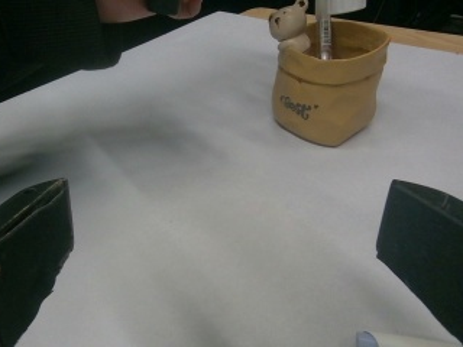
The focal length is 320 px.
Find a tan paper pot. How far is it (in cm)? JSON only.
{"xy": [323, 97], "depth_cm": 23.4}
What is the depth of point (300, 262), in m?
0.191
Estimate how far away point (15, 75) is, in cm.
24.0
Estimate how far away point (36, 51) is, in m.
0.217
